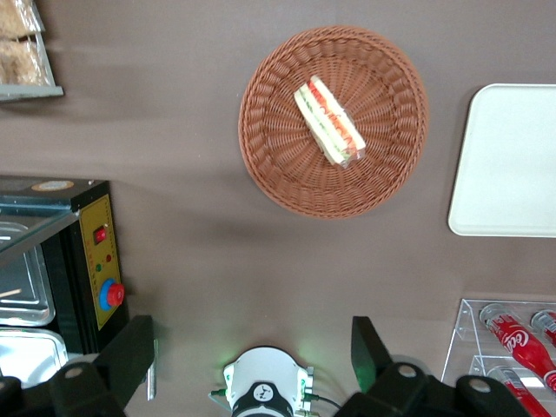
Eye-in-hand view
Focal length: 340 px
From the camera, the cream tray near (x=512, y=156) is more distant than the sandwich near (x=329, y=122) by 98 millimeters.
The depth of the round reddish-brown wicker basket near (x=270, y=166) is 581 millimeters.
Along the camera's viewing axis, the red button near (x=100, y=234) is 594 millimeters out.
